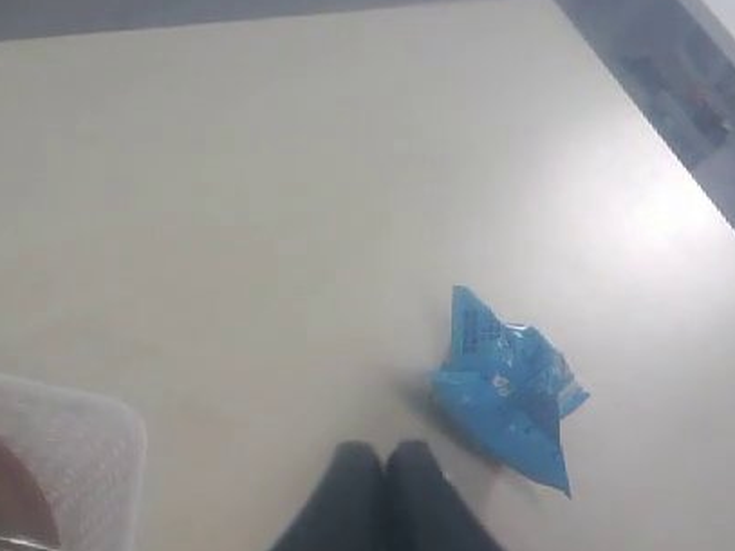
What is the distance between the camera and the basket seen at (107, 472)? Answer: About 38.7 cm
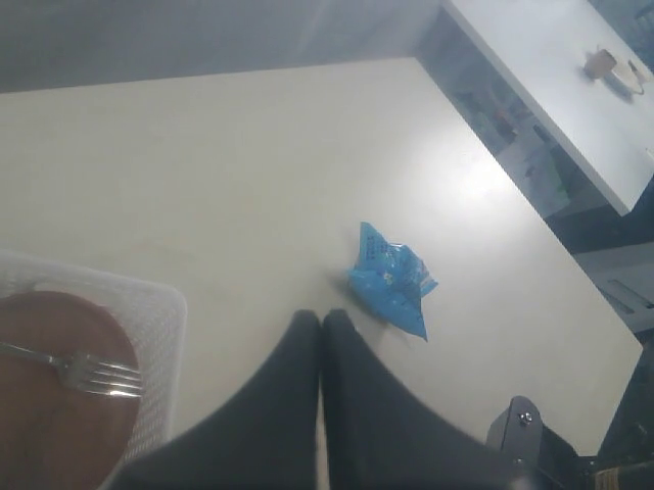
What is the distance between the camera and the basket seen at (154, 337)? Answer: About 39.2 cm
